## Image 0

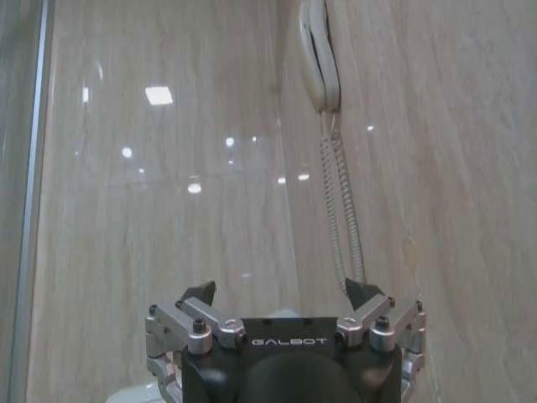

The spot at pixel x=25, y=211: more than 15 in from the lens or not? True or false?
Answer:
true
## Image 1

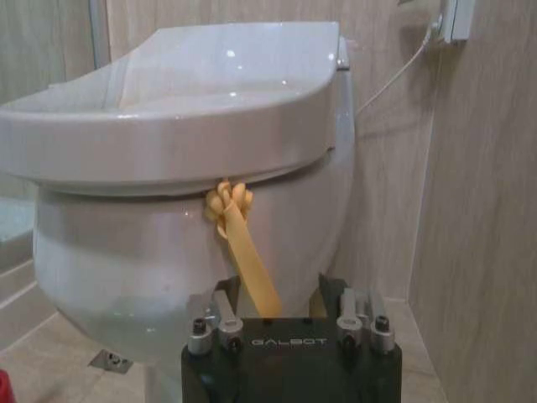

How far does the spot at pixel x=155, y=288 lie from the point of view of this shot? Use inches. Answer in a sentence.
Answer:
Along the camera's viewing axis, the spot at pixel x=155, y=288 is 9.2 in out.
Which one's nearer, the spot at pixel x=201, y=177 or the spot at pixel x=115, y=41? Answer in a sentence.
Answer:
Between the spot at pixel x=201, y=177 and the spot at pixel x=115, y=41, the lens is nearest to the spot at pixel x=201, y=177.
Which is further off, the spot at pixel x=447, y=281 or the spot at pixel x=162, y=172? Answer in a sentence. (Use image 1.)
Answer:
Checking the spot at pixel x=447, y=281 against the spot at pixel x=162, y=172, the farther from the camera turns out to be the spot at pixel x=447, y=281.
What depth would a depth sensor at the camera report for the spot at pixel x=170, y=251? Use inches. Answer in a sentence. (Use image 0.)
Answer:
Measured from the camera, the spot at pixel x=170, y=251 is 31.2 in away.
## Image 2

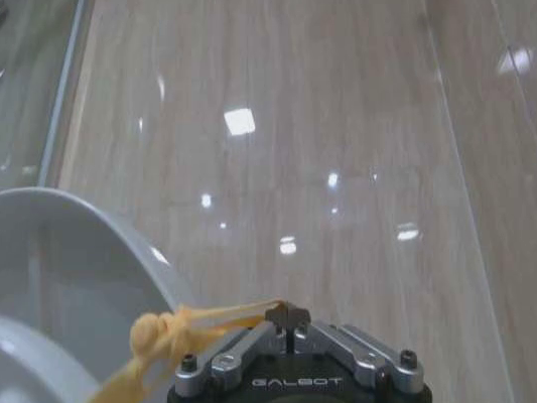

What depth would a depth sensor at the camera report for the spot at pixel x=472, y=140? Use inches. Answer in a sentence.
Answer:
The depth at the spot at pixel x=472, y=140 is 22.4 in.
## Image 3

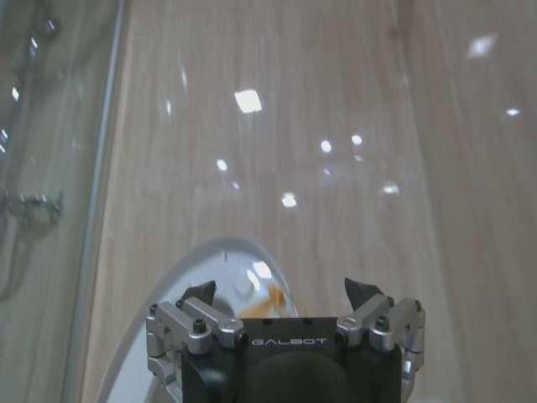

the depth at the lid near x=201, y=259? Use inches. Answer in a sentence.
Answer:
The z-distance from the camera to the lid near x=201, y=259 is 21.5 in.
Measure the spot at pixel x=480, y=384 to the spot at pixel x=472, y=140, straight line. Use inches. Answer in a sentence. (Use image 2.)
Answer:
The actual distance between the spot at pixel x=480, y=384 and the spot at pixel x=472, y=140 is close to 12.7 in.
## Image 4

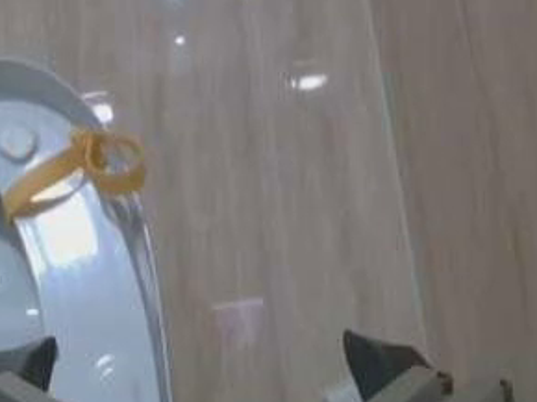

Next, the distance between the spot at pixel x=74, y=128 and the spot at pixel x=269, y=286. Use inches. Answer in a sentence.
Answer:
Between the spot at pixel x=74, y=128 and the spot at pixel x=269, y=286, the distance is 14.2 in.
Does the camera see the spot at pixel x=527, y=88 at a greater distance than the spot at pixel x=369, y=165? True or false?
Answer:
false
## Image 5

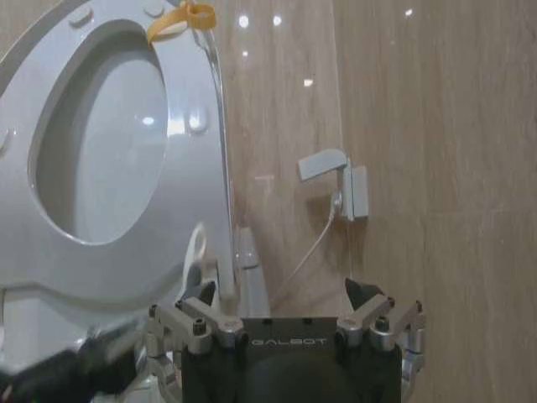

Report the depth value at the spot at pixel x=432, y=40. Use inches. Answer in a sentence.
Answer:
Along the camera's viewing axis, the spot at pixel x=432, y=40 is 13.9 in out.
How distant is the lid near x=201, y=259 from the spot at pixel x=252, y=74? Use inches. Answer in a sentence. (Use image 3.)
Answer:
The spot at pixel x=252, y=74 and the lid near x=201, y=259 sit about 24.6 in from each other.
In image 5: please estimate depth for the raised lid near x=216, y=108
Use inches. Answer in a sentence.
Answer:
The raised lid near x=216, y=108 appears at a camera distance of 16.1 in.
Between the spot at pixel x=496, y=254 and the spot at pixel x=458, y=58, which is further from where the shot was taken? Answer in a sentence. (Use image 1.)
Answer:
In terms of distance to the camera, between the spot at pixel x=458, y=58 and the spot at pixel x=496, y=254 the larger belongs to the spot at pixel x=458, y=58.
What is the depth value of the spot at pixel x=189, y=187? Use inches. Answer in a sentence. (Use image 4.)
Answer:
The spot at pixel x=189, y=187 sits 31.9 in from the camera.
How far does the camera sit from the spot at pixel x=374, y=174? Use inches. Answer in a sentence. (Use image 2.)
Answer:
From the look of it, the spot at pixel x=374, y=174 is 29.2 in from the camera.
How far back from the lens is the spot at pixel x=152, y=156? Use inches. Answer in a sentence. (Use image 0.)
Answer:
The range from the camera to the spot at pixel x=152, y=156 is 33.1 in.
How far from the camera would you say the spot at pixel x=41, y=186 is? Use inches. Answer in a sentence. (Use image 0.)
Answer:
The distance between the camera and the spot at pixel x=41, y=186 comes out to 32.4 in.
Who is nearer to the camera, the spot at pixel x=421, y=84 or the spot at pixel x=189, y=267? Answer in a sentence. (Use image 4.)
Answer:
Comparing the spot at pixel x=421, y=84 and the spot at pixel x=189, y=267, the smaller distance from the camera belongs to the spot at pixel x=421, y=84.
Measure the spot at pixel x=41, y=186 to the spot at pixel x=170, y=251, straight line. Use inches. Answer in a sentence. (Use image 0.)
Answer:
A straight line from the spot at pixel x=41, y=186 to the spot at pixel x=170, y=251 would be 17.1 in long.
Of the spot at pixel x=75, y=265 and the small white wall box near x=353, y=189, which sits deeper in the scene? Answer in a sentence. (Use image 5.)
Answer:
Between the spot at pixel x=75, y=265 and the small white wall box near x=353, y=189, the object deeper in the scene is the small white wall box near x=353, y=189.
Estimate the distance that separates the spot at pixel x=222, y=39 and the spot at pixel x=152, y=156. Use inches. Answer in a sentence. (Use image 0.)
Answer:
Between the spot at pixel x=222, y=39 and the spot at pixel x=152, y=156, the distance is 15.1 in.
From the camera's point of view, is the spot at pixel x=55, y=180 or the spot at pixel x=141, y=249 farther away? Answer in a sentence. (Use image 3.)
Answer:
Between the spot at pixel x=55, y=180 and the spot at pixel x=141, y=249, the one that lies farther from the camera is the spot at pixel x=55, y=180.
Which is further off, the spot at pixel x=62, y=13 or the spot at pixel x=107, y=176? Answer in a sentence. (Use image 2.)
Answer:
Depth comparison of the spot at pixel x=62, y=13 and the spot at pixel x=107, y=176: the farther is the spot at pixel x=62, y=13.
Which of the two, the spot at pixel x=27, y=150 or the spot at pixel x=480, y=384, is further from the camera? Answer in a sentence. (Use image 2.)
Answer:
Between the spot at pixel x=27, y=150 and the spot at pixel x=480, y=384, the more distant from the lens is the spot at pixel x=27, y=150.
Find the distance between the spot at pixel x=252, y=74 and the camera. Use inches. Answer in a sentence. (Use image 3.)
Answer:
The depth of the spot at pixel x=252, y=74 is 38.7 in.
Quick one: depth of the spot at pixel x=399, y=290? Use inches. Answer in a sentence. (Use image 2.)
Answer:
Seen from the camera, the spot at pixel x=399, y=290 lies at a depth of 25.3 in.
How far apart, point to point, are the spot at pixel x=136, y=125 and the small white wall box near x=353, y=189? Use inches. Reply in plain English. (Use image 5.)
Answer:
Straight-line distance, the spot at pixel x=136, y=125 to the small white wall box near x=353, y=189: 18.4 in.
